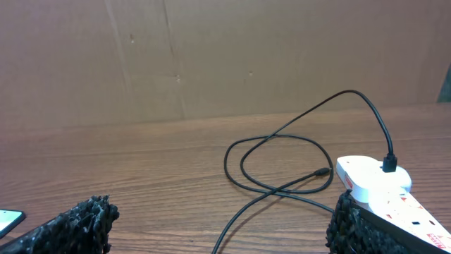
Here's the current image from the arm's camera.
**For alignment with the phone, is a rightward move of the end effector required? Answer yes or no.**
no

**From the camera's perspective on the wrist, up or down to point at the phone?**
down

